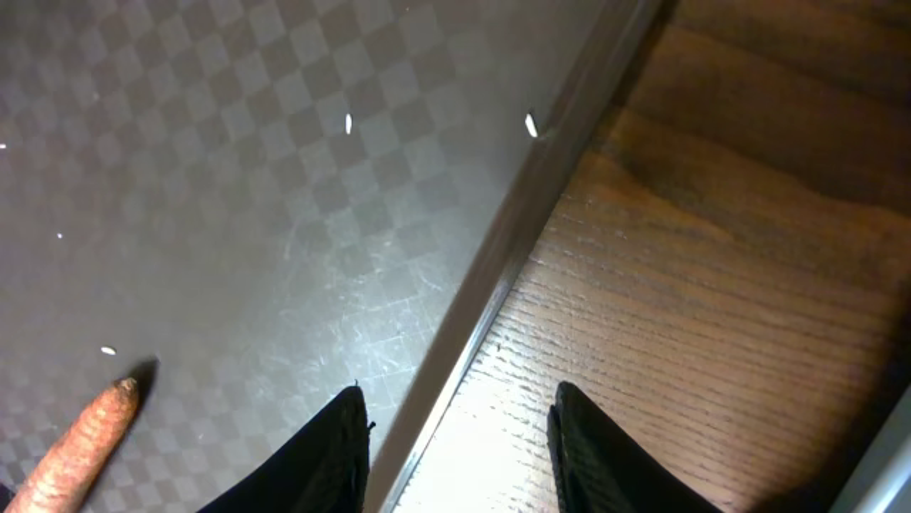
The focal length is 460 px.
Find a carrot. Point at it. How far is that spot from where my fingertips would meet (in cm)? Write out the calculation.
Where the fingertips would meet: at (450, 424), depth ≈ 9.5 cm
Carrot: at (74, 455), depth ≈ 20.6 cm
Ahead = object depth - fingertip depth = 20.6 - 9.5 = 11.1 cm
Right of the fingertips ≈ -16.9 cm
Down from the fingertips ≈ 5.6 cm
Straight-line distance = √(ahead² + right² + down²) = √(11.1² + (-16.9)² + 5.6²) = 21.0 cm
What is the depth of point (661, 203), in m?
0.138
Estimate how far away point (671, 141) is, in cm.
13.4
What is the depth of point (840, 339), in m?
0.132
